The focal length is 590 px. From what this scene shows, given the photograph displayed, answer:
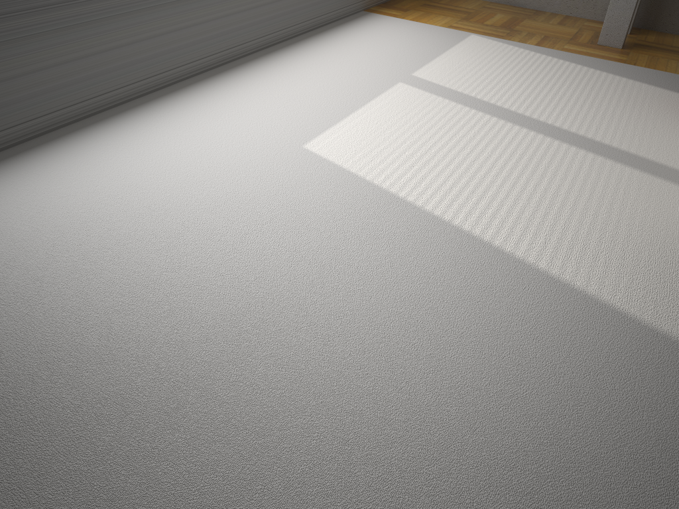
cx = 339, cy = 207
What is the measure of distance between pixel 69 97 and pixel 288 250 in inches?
61.0

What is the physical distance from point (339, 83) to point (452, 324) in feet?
7.33

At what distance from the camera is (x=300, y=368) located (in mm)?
1717

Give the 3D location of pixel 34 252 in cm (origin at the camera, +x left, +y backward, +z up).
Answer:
(109, -209, -16)

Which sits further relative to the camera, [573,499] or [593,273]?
[593,273]

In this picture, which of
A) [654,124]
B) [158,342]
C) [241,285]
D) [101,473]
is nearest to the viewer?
[101,473]

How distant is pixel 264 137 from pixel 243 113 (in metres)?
0.33

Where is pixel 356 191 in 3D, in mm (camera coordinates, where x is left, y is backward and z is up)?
(-75, -2615, 70)

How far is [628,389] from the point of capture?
1735mm

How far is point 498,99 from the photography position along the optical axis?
3.74 m

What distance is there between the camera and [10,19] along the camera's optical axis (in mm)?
2552

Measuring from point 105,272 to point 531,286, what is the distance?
59.3 inches

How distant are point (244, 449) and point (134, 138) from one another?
1.89 meters

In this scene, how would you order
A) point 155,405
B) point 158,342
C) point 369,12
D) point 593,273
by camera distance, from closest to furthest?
point 155,405, point 158,342, point 593,273, point 369,12

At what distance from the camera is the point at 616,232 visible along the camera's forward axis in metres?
2.47

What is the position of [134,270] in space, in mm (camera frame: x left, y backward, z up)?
(715, -2043, -220)

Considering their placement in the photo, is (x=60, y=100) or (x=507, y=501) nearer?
(x=507, y=501)

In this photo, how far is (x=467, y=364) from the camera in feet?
5.83

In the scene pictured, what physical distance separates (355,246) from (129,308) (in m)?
0.84

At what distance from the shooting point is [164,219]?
7.64 feet

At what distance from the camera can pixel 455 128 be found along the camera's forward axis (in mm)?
3290

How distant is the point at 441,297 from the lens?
203cm

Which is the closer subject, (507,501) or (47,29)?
(507,501)
